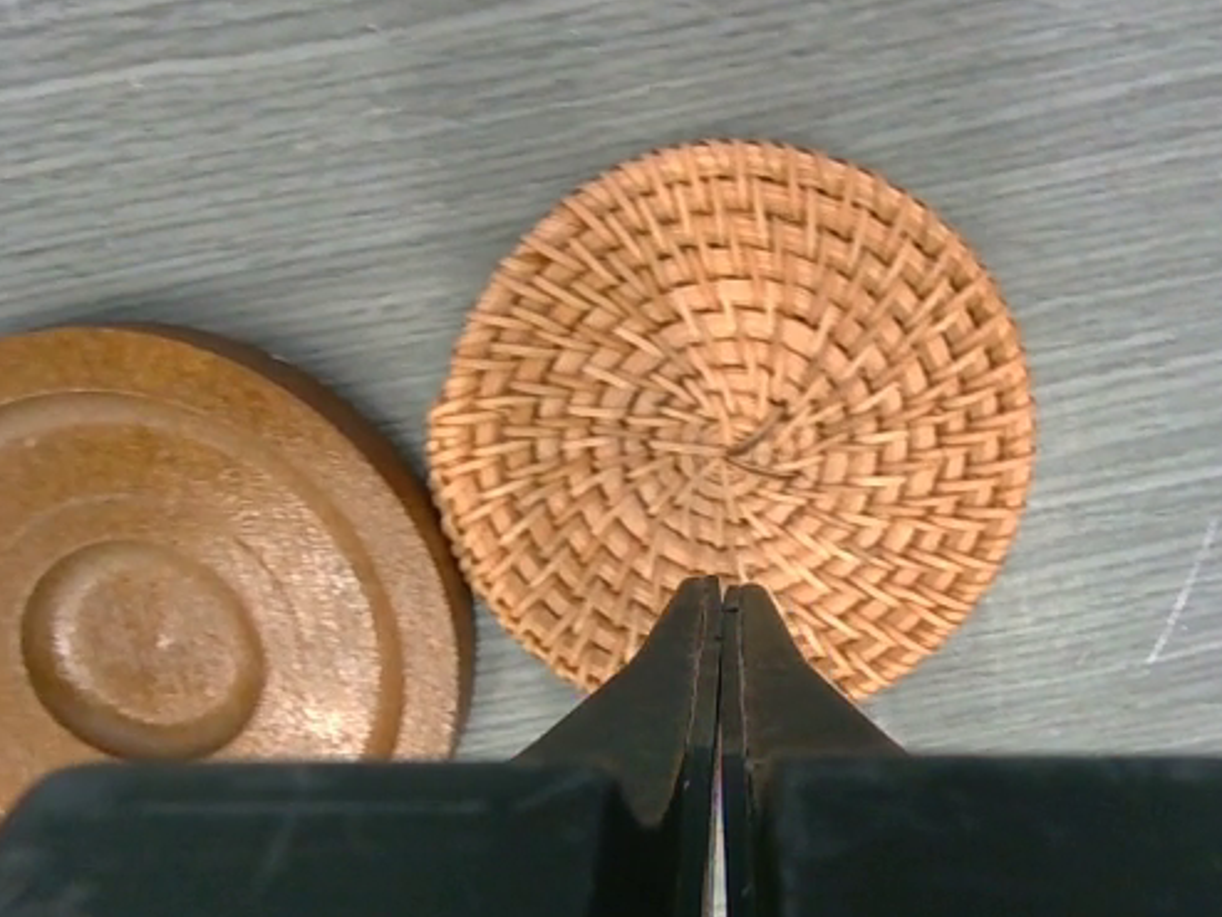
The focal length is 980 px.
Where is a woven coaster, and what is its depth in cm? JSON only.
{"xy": [739, 365], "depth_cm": 15.6}
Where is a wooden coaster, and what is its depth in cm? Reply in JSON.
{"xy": [206, 568], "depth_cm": 16.0}
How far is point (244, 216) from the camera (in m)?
0.156
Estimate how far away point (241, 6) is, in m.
0.149
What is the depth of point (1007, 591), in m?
0.171
